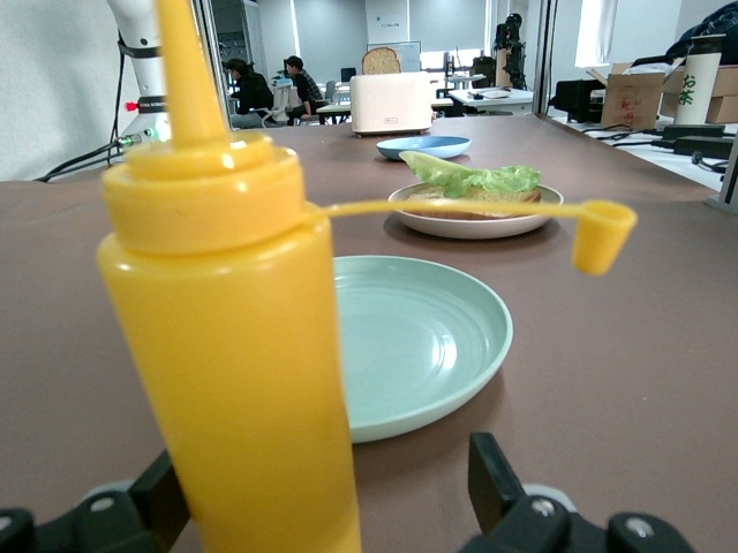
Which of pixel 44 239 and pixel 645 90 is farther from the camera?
pixel 645 90

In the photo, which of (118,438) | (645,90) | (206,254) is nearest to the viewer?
(206,254)

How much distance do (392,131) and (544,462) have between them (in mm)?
1187

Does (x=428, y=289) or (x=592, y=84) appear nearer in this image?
(x=428, y=289)

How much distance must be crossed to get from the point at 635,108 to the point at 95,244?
1252 mm

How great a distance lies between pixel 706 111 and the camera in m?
1.142

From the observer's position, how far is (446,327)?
11.62 inches

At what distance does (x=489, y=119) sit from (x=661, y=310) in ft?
4.356

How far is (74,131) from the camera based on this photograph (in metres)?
1.183

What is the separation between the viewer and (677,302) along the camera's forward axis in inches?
12.73

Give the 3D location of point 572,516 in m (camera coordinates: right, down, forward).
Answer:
(0.046, 0.055, 0.102)

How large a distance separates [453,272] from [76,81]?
4.319 feet

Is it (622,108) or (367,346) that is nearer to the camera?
(367,346)

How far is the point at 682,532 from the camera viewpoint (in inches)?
6.59

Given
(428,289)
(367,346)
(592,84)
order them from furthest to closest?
(592,84)
(428,289)
(367,346)

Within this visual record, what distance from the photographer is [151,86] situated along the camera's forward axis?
3.258ft

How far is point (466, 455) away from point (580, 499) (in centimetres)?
4.9

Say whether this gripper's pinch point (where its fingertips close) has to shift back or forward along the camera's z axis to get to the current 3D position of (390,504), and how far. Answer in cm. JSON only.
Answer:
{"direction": "forward", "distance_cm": 2.1}

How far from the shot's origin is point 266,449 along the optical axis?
0.329 feet

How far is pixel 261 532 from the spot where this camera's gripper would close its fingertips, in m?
0.056

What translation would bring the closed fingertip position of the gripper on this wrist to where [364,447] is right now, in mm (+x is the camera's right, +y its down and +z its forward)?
(8, 22, 50)

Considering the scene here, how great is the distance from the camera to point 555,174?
721 mm

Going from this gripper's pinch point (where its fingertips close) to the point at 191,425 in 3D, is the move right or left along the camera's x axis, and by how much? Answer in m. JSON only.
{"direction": "left", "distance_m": 0.028}

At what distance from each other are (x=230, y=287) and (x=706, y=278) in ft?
1.328

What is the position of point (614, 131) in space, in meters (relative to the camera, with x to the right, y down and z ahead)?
(0.615, -0.373, 1.123)

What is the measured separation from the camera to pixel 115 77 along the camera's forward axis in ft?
4.318

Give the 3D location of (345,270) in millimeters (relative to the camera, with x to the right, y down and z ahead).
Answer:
(-21, -7, 360)
